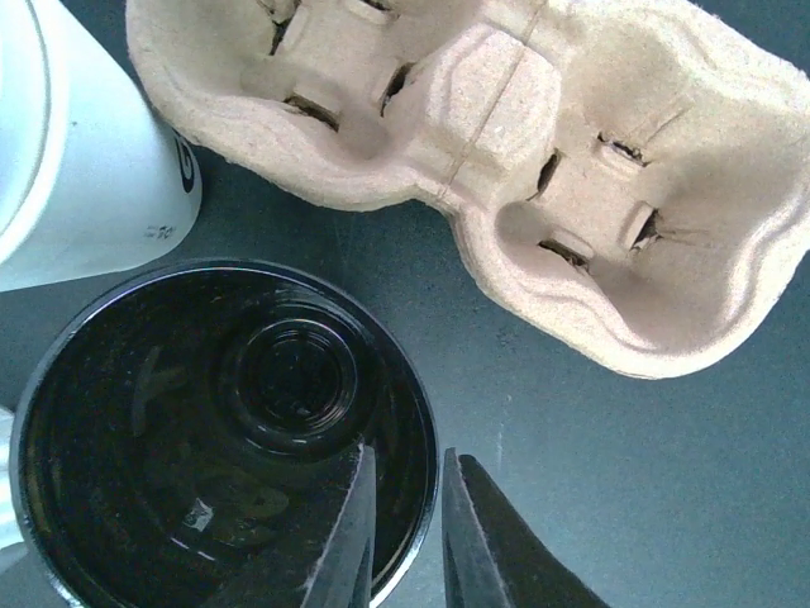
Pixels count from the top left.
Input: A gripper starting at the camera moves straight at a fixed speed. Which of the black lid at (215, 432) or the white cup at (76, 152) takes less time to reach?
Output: The white cup.
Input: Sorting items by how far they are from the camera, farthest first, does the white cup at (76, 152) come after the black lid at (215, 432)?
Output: Yes.
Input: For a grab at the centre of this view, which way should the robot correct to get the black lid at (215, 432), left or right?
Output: Left.
